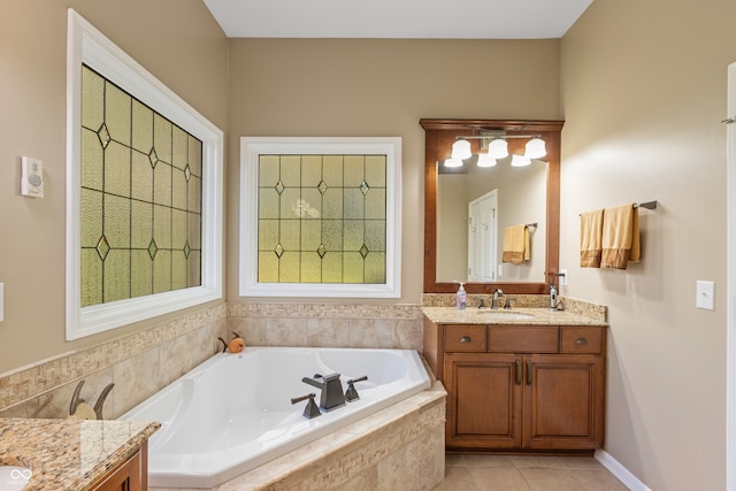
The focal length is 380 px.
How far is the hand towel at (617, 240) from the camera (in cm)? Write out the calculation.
Opposite edges: (620, 205), (620, 269)
Physical size: about 33.3 cm
Apparent size = 269 - 205 = 64 px
Depth = focal length * physical size / apparent size = 380 * 33.3 / 64 = 197.7 cm
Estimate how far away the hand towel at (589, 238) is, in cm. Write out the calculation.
Opposite edges: (591, 211), (591, 267)
Physical size: about 33.4 cm
Apparent size = 267 - 211 = 56 px
Depth = focal length * physical size / apparent size = 380 * 33.4 / 56 = 226.6 cm
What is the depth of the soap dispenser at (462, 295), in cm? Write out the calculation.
Opposite edges: (461, 282), (461, 309)
Physical size: about 19.6 cm
Apparent size = 309 - 282 = 27 px
Depth = focal length * physical size / apparent size = 380 * 19.6 / 27 = 275.9 cm
